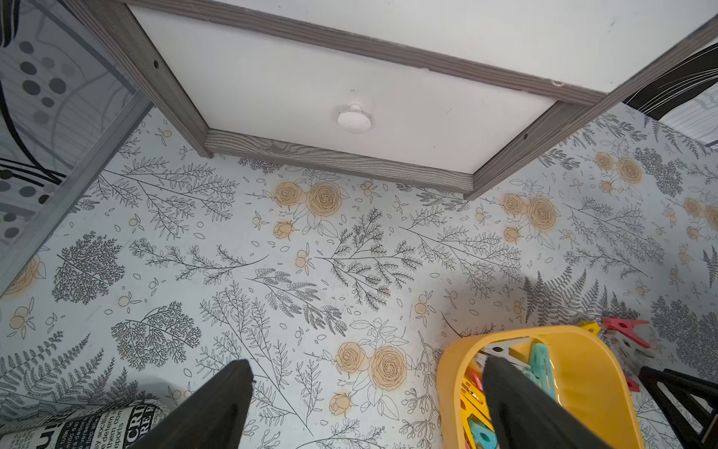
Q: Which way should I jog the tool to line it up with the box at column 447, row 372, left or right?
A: right
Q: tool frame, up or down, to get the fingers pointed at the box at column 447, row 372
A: down
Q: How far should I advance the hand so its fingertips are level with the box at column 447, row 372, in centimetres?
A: 8.9
